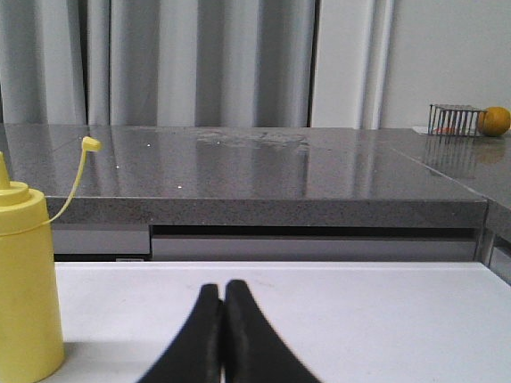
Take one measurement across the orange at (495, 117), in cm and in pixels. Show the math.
Actual span ≈ 7.1 cm
Opposite edges: (495, 106), (495, 136)
Span in the image = 136 - 106 = 30 px
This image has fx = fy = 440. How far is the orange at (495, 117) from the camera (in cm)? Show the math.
Depth = focal length · actual span / span in the image = 440 · 7.1 / 30 = 104.1 cm
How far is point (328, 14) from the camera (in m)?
1.111
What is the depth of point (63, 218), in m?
0.592
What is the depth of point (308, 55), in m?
1.149
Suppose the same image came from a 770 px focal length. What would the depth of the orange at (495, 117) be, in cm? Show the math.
Depth = focal length · actual span / span in the image = 770 · 7.1 / 30 = 182.2 cm
